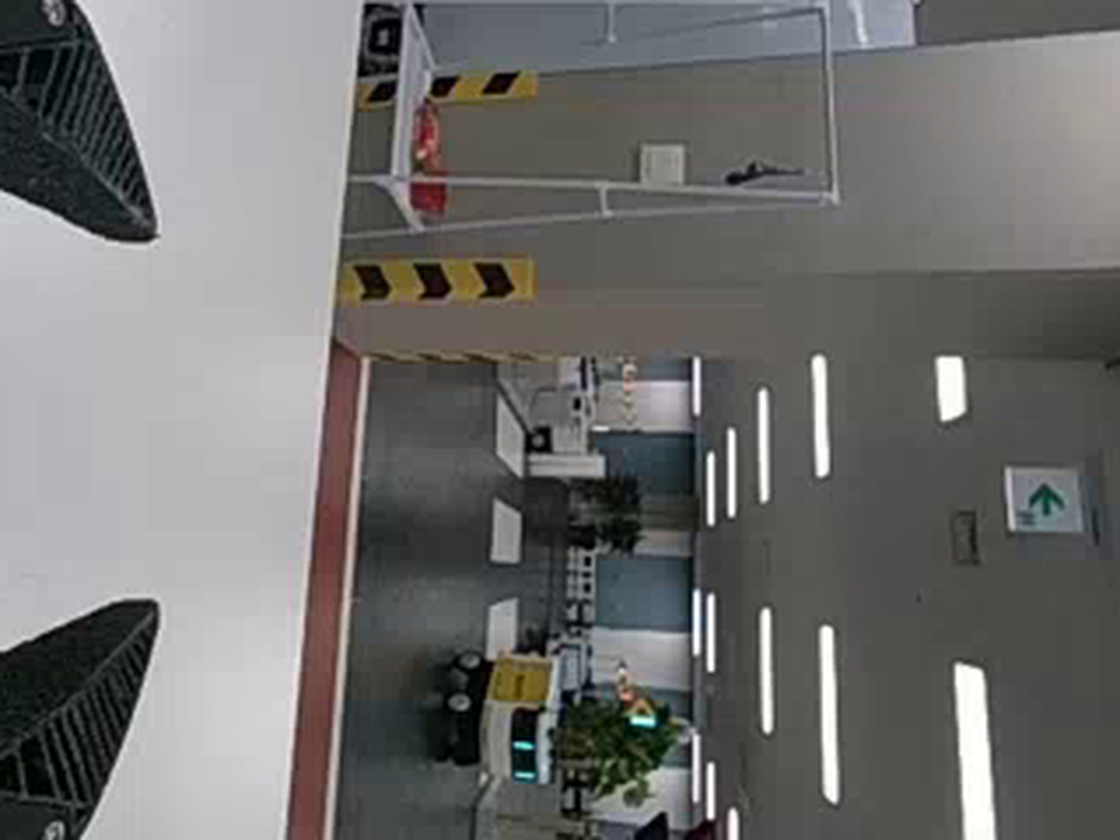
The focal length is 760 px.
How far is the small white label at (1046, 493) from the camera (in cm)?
264.7
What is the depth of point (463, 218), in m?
2.30
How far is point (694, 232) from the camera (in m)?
2.15
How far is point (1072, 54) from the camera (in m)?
2.03
